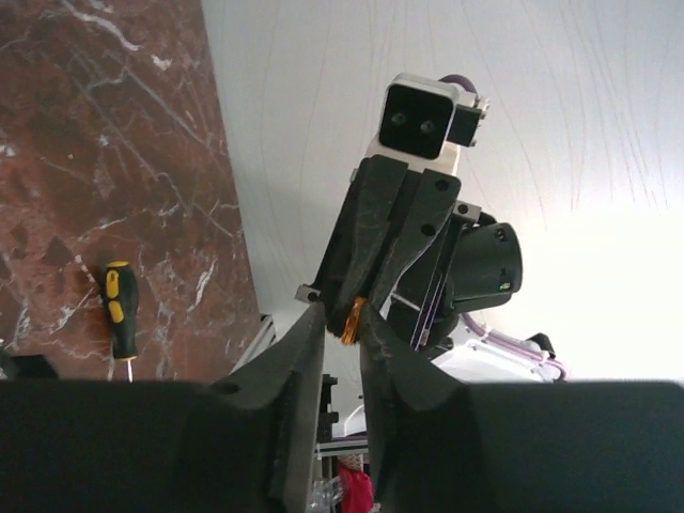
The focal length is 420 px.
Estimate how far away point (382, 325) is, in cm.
11.9
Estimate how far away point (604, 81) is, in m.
0.70
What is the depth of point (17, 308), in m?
0.27
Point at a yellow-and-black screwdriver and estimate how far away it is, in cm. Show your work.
Pixel: (120, 298)
Edge pixels: (120, 261), (120, 360)
Apparent size = 360 − 261 = 99 px
Physical size ≈ 8.4 cm
Distance = focal length × physical size ÷ apparent size = 420 × 8.4 ÷ 99 = 35.6 cm
